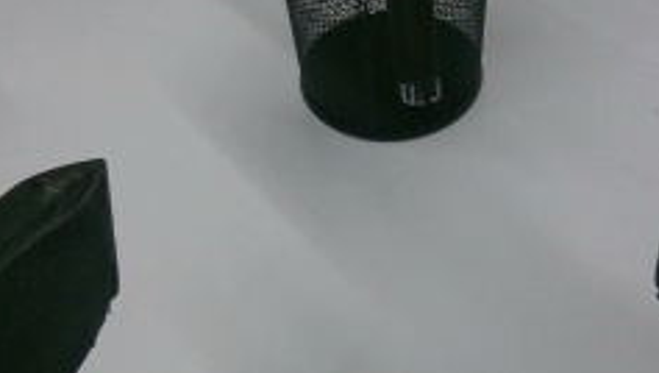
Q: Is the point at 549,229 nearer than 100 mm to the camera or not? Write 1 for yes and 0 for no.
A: 0
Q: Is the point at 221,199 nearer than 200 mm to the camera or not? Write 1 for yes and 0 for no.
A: 0
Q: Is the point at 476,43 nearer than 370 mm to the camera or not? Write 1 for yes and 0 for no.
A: 1
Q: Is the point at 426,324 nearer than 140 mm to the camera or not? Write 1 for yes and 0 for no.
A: 0
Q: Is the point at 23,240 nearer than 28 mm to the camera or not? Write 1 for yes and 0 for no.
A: 0
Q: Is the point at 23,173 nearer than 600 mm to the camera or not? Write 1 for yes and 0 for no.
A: 1
